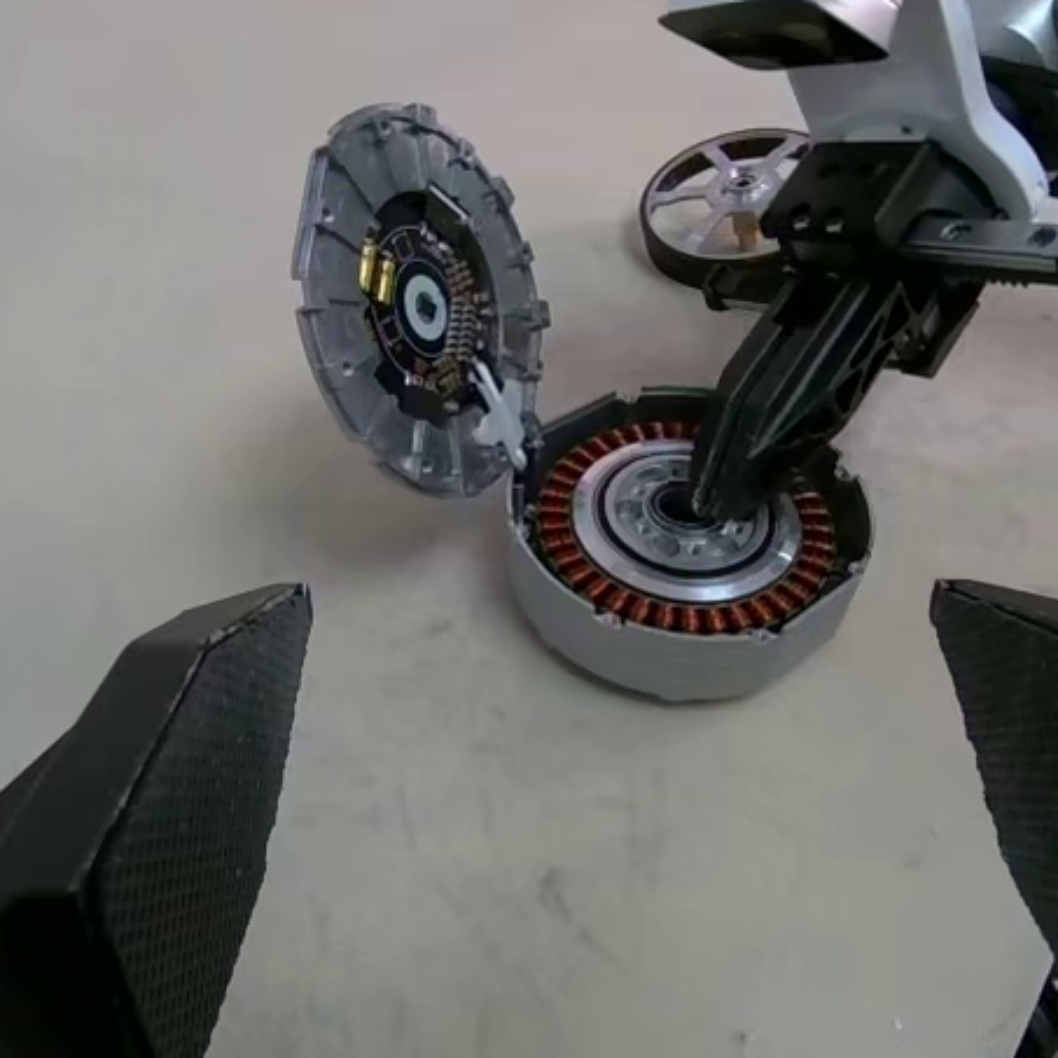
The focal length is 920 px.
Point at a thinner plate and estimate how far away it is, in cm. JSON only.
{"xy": [421, 314], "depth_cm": 17.8}
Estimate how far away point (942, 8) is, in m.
0.177
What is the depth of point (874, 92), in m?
0.199
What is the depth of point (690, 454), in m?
0.207
